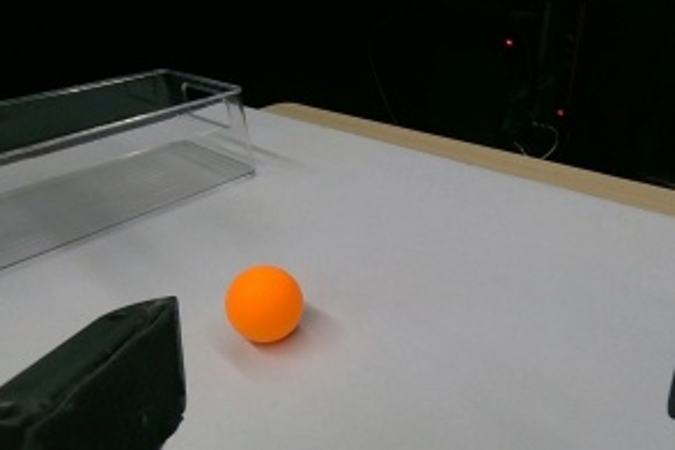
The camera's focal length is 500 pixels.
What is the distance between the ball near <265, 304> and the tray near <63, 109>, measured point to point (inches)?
13.5 in

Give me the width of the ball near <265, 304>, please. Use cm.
4.0 cm

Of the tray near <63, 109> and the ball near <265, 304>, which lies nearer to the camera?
the ball

